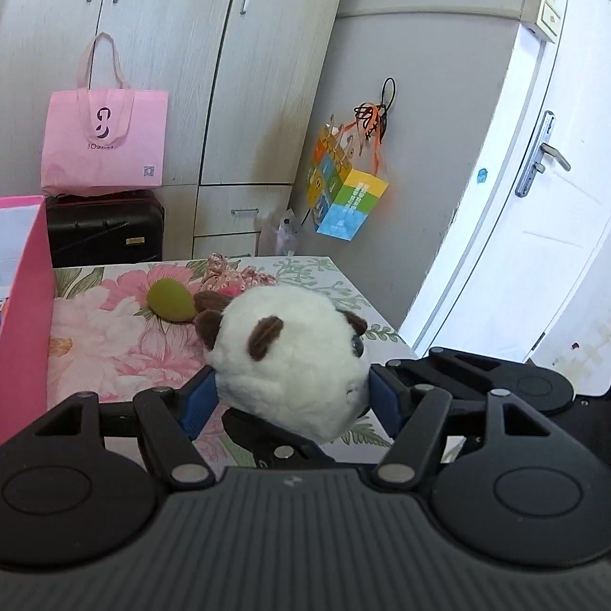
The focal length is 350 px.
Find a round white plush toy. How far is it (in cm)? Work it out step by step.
Pixel: (287, 357)
Edges: (213, 368), (368, 360)
Apparent size = √((368 − 213)² + (368 − 360)²) = 155 px
True size ≈ 6.4 cm
Depth = focal length × true size / apparent size = 350 × 6.4 / 155 = 14.5 cm
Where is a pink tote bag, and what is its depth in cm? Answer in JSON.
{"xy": [102, 137], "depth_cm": 70.8}
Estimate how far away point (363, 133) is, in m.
0.82
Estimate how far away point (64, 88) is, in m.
0.66
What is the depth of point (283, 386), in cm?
13.3
